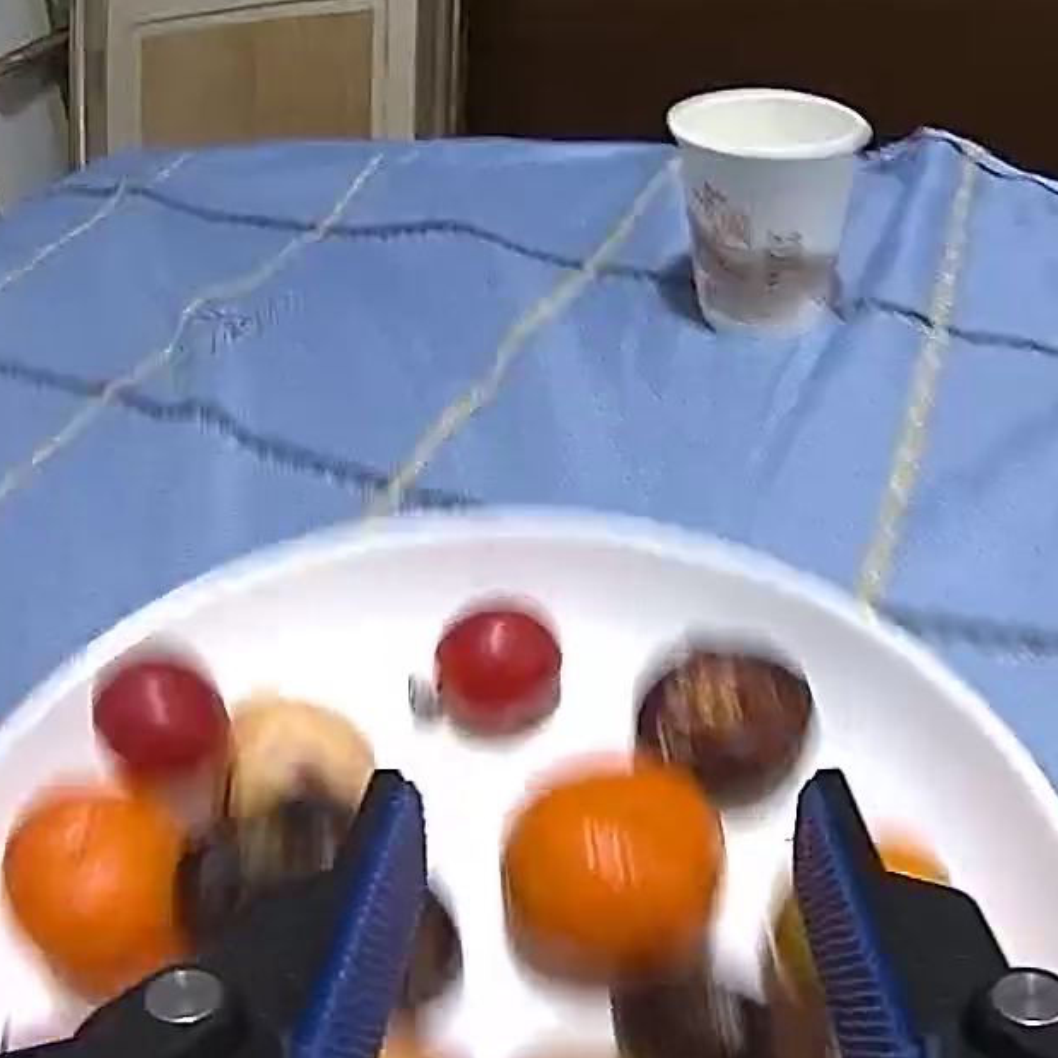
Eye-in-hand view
Grasp planning: width of the red tomato at pixel (498, 660)?
1.2 inches
What's the depth of the paper cup in this frame?
13.8 inches
How much is the distance from the paper cup at pixel (763, 158) to the red tomato at pixel (498, 660)?
8.2 inches
